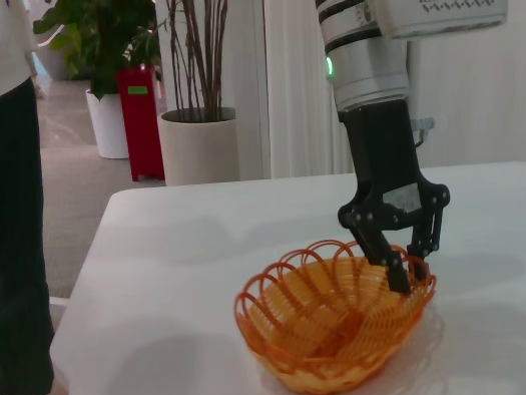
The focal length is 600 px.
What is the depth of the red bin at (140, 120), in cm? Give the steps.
Actual span ≈ 55.3 cm
Edges: (134, 66), (145, 177)
Apparent span = √((145 - 134)² + (177 - 66)²) = 112 px
Distance from the camera = focal length × actual span / apparent span = 600 × 55.3 / 112 = 296.2 cm
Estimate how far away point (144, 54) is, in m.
3.075
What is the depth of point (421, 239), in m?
0.424
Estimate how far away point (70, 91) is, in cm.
490.2
